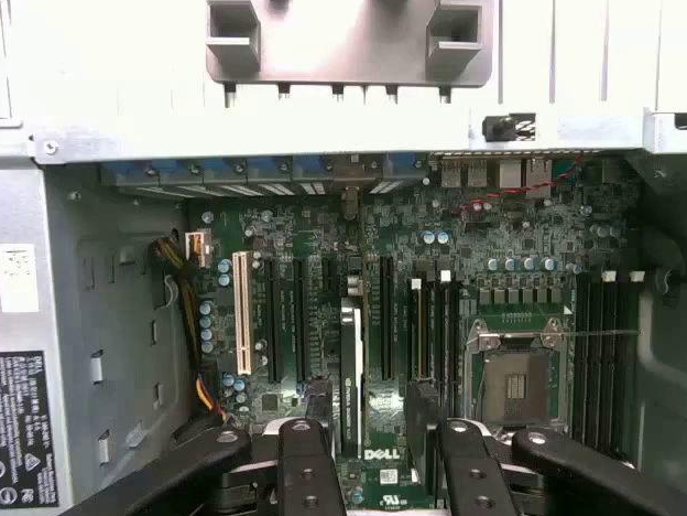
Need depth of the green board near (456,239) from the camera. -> 31.1 cm.
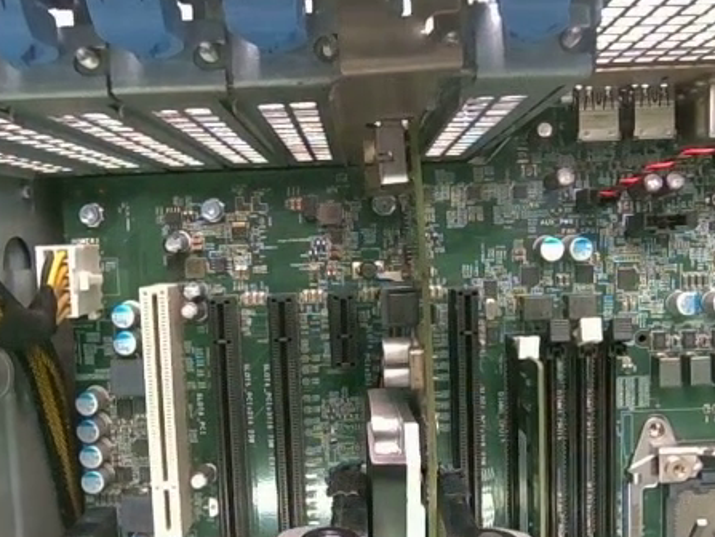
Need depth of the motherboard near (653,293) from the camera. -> 21.6 cm.
